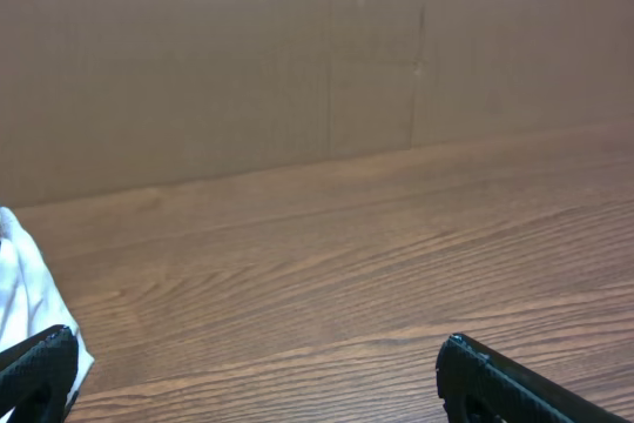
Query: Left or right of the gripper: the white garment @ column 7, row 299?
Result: Left, no doubt.
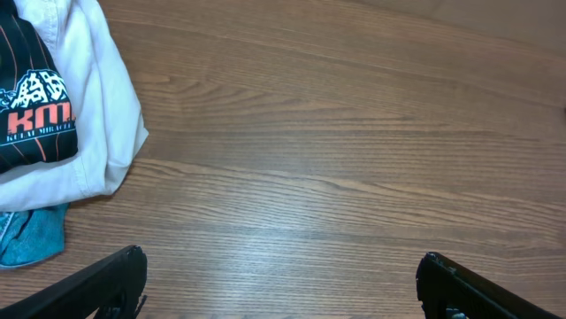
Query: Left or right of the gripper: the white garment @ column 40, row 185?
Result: Left, no doubt.
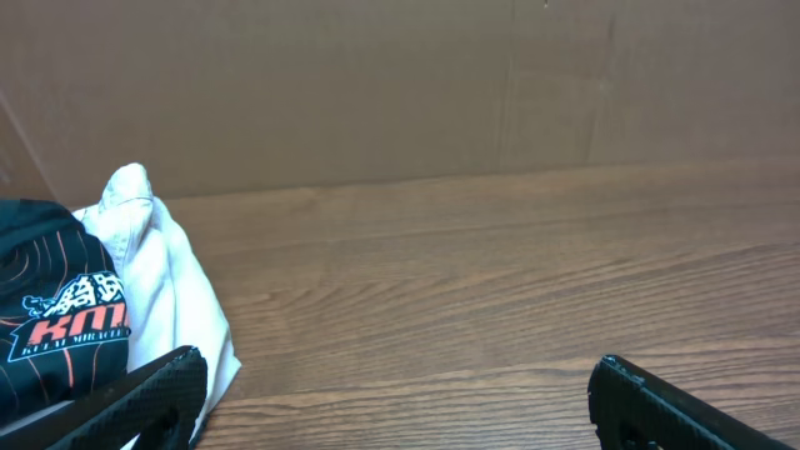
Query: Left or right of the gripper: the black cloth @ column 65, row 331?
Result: Left, no doubt.
